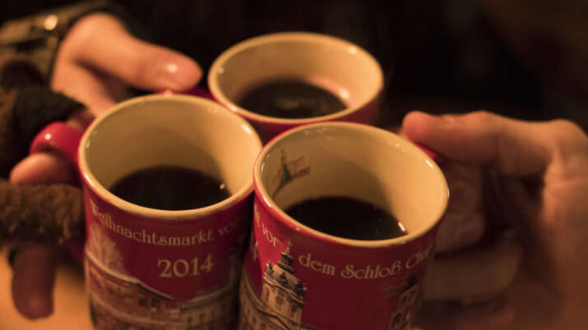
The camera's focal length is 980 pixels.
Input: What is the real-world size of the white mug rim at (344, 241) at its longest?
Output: 7.5 centimeters
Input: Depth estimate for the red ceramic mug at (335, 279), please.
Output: 37.8 centimeters
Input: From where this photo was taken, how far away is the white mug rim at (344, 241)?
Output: 36.7 centimeters
